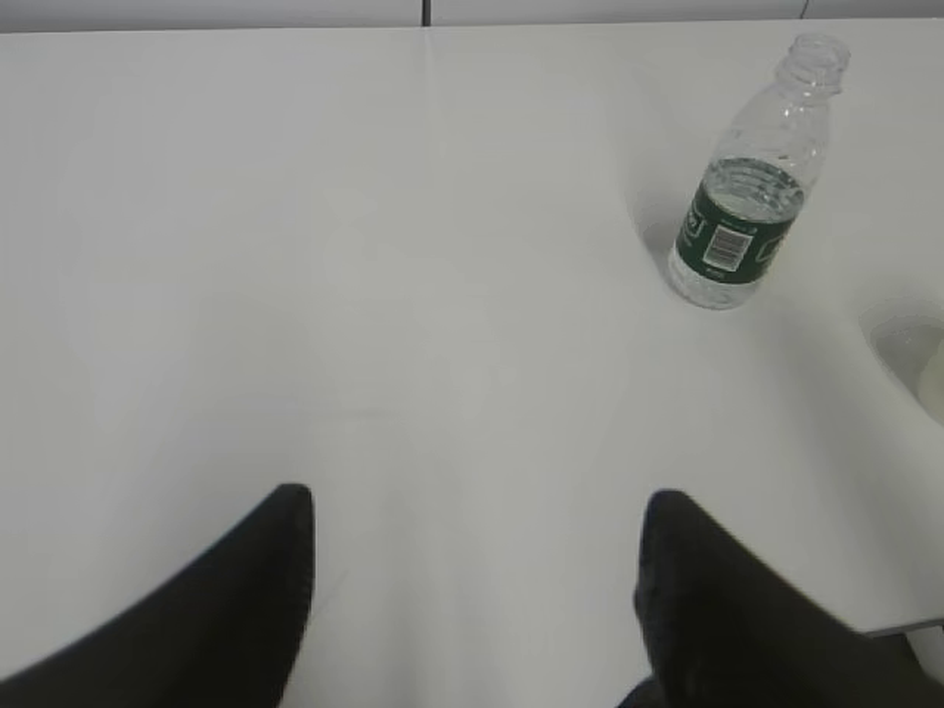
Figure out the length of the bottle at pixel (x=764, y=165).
16.8 cm.
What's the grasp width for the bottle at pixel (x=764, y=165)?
Around 5.7 cm, I'd say.
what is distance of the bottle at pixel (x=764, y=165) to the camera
I'd estimate 40.3 cm.
